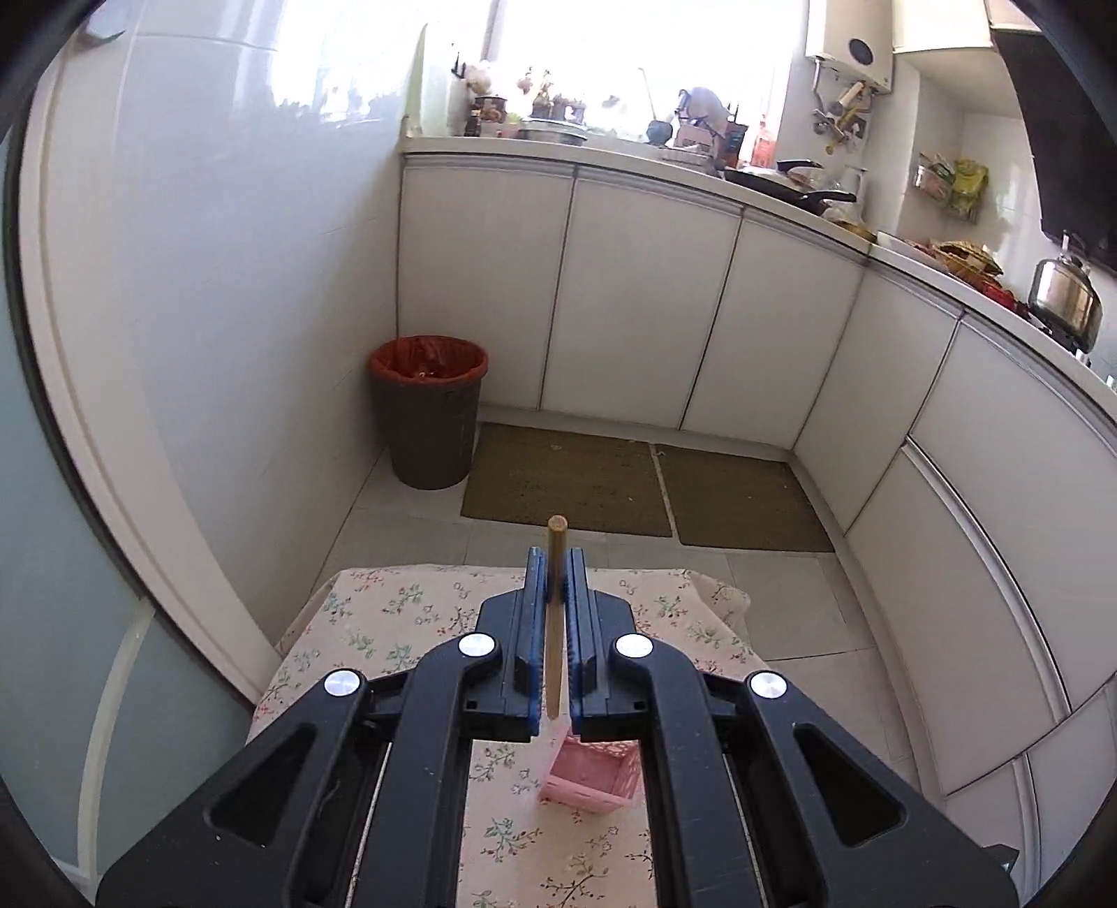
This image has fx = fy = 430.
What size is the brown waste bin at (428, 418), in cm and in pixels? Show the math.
Actual size ~ 37.3 cm
Edge pixels: (428, 335), (428, 489)
Size in the image = 489 - 335 = 154 px
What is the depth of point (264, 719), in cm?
30.3
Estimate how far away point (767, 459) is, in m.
1.299
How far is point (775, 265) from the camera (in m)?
0.906
